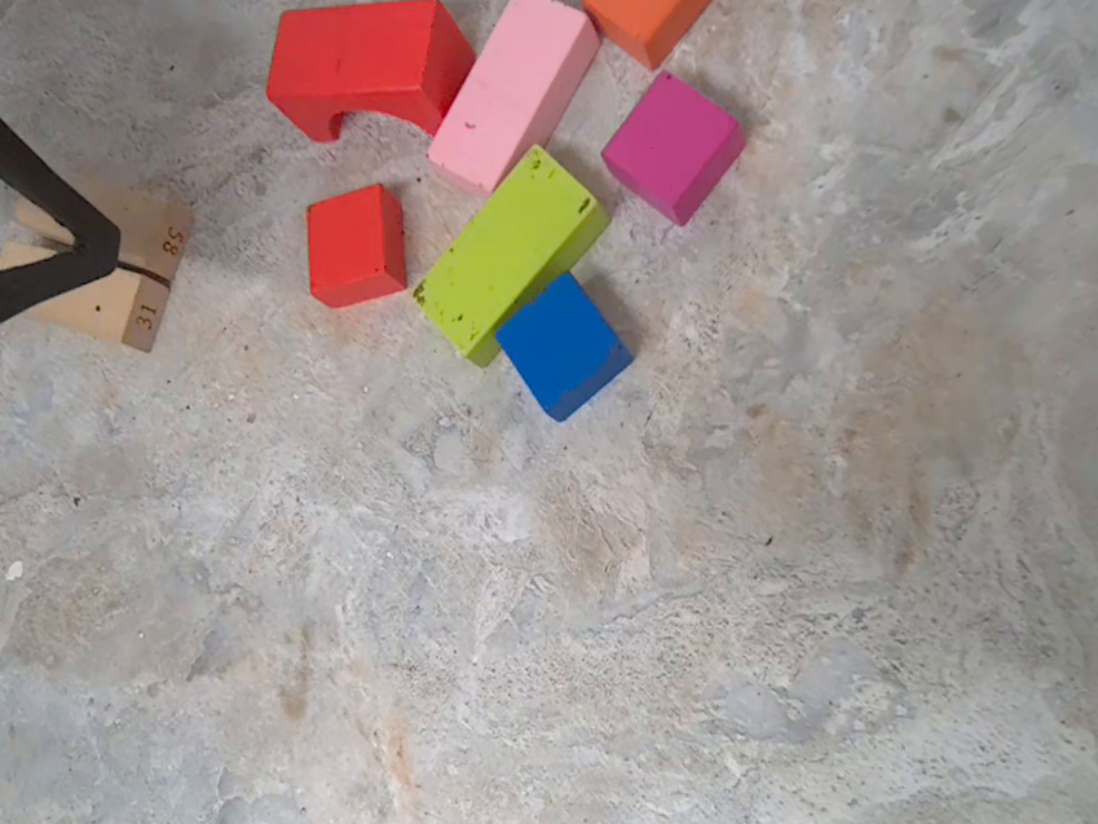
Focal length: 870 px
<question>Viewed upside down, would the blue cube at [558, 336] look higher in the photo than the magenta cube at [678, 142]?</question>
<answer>Yes</answer>
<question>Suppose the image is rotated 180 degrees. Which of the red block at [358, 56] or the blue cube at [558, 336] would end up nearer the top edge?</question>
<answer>The blue cube</answer>
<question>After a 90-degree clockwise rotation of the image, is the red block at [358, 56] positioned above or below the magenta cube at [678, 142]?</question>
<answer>Above</answer>
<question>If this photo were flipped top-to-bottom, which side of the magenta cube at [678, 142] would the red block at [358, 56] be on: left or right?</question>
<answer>Left</answer>
